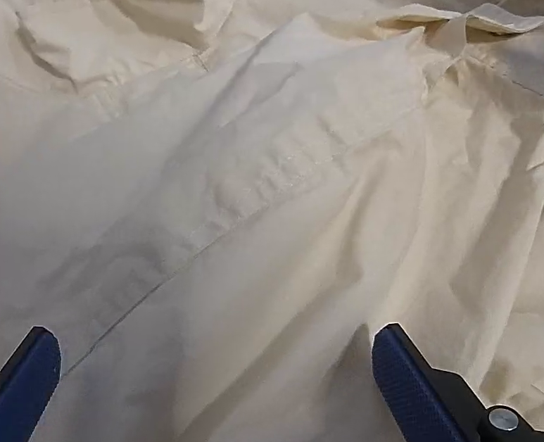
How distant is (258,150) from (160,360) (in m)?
0.07

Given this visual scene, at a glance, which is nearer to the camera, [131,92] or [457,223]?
[457,223]

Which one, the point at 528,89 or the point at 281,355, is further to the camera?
the point at 528,89

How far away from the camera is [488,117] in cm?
16.2

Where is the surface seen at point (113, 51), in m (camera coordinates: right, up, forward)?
(-0.089, 0.098, 0.225)

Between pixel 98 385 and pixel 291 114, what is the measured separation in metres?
0.10

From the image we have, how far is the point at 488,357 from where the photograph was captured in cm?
10.9

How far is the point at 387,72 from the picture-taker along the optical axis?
0.15 m

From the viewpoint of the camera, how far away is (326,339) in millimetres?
114

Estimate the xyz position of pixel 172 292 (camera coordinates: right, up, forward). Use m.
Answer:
(-0.027, -0.020, 0.117)

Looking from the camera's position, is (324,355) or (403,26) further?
(403,26)

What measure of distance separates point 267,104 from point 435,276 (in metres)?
0.08

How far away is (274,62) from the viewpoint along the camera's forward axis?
159mm

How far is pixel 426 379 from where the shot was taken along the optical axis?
8.5 cm

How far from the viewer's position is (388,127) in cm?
14.4

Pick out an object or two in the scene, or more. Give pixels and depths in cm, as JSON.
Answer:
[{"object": "cream shirt", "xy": [250, 198], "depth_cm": 12.8}]

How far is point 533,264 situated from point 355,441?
0.08 metres

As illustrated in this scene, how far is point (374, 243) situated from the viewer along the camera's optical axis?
0.13m
